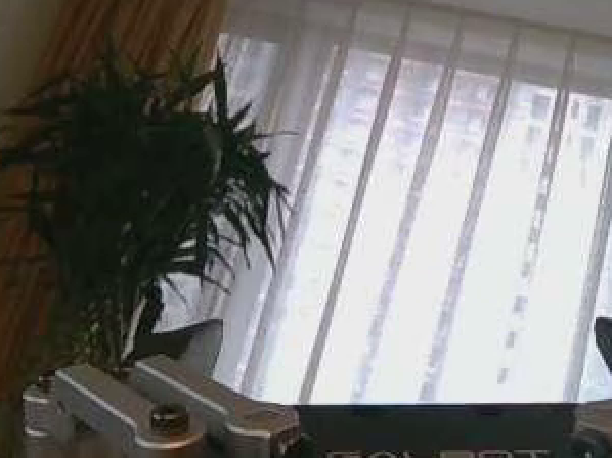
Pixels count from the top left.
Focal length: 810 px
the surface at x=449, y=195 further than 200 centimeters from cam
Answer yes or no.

yes

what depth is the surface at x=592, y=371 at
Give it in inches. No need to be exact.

92

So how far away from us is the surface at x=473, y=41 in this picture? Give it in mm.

2670

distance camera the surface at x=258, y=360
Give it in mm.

2599

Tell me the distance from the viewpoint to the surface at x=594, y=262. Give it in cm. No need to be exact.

246

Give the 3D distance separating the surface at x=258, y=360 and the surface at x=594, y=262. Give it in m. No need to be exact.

1.09

